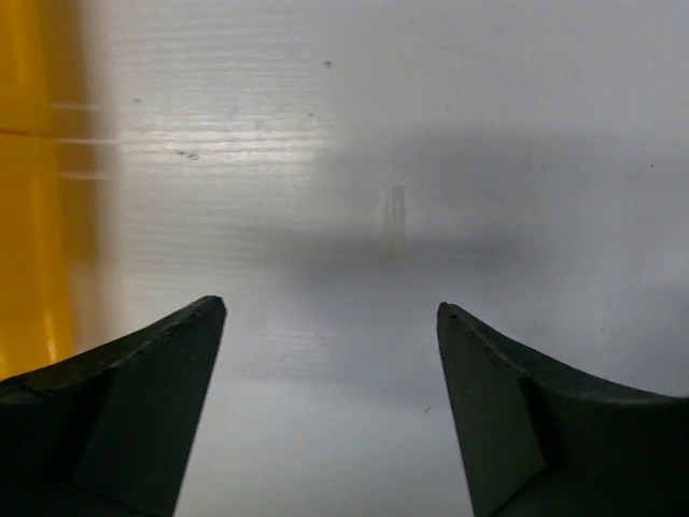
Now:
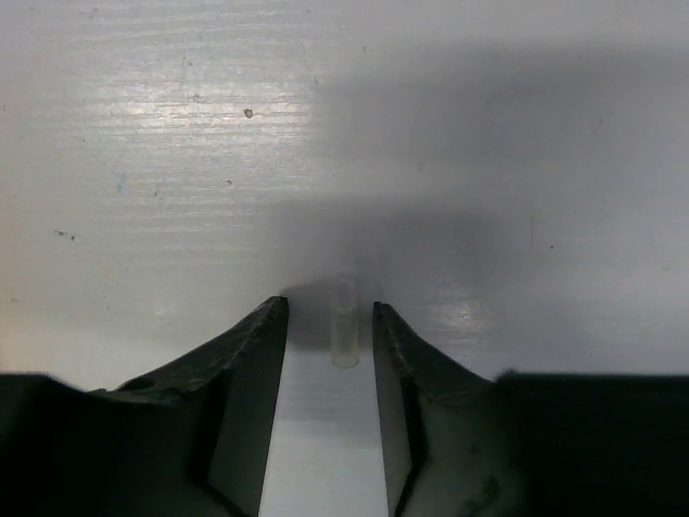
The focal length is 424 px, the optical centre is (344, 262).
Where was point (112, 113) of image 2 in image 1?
[230, 62]
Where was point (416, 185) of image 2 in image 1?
[445, 118]
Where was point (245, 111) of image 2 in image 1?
[326, 63]
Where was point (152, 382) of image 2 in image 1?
on the gripper
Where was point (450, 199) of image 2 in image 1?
[470, 129]
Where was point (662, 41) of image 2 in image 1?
[613, 19]
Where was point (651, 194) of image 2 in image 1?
[613, 127]
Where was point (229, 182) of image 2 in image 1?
[311, 114]
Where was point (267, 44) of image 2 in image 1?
[344, 16]
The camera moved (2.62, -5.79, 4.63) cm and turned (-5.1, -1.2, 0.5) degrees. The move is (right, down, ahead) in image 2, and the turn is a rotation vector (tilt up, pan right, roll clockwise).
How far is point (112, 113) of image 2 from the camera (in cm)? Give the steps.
Match in image 1: (230, 62)
Lens distortion: small
With the camera's turn undone = (230, 62) rotated by (5.1, 1.2, -0.5) degrees = (232, 16)
Shift in x = 232 - 112 = 120 px
Pixels from centre = 232 - 344 = -112 px
Depth = (focal length * move right - pixels from centre * move ahead) / shift = (424 * 2.62 - (-112) * 4.63) / 120 = (1110.88 - (-518.56)) / 120 = 1629.44 / 120 = 13.6 cm
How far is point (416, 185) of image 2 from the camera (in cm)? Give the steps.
Match in image 1: (445, 118)
Lens distortion: small
With the camera's turn undone = (445, 118) rotated by (5.1, 1.2, -0.5) degrees = (457, 73)
Shift in y = 73 - 185 = -112 px
Pixels from centre = 73 - 262 = -189 px
Depth = (focal length * move down - pixels from centre * move ahead) / shift = (424 * (-5.79) - (-189) * 4.63) / (-112) = (-2454.96 - (-875.07)) / (-112) = -1579.89 / (-112) = 14.1 cm
